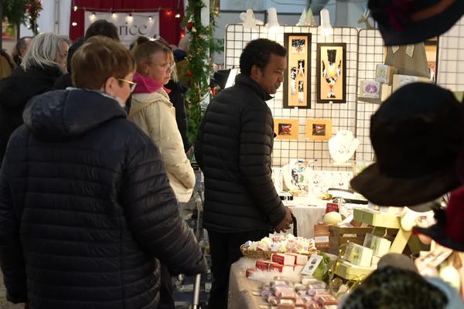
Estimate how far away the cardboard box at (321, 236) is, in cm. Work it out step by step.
Edge pixels: (321, 223), (321, 250)
Real span ≈ 13.6 cm
Apparent span = 250 − 223 = 27 px
Focal length ≈ 840 px
Distance = focal length × real span / apparent span = 840 × 13.6 / 27 = 423.1 cm
